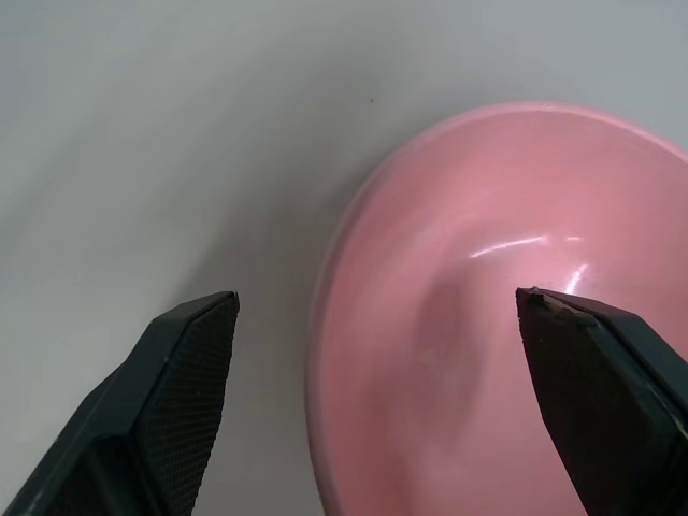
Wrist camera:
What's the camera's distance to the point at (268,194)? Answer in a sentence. The estimated depth of the point at (268,194) from the camera is 15.5 centimeters.
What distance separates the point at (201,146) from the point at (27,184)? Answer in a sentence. A straight line from the point at (201,146) to the point at (27,184) would be 5.8 centimeters long.
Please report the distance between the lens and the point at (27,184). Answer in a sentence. The range from the camera to the point at (27,184) is 13.9 centimeters.
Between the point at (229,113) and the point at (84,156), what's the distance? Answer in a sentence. Between the point at (229,113) and the point at (84,156), the distance is 5.3 centimeters.
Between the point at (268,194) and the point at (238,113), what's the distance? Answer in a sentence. The distance of the point at (268,194) from the point at (238,113) is about 3.5 centimeters.
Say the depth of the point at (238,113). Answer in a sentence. The photo places the point at (238,113) at a depth of 16.1 centimeters.
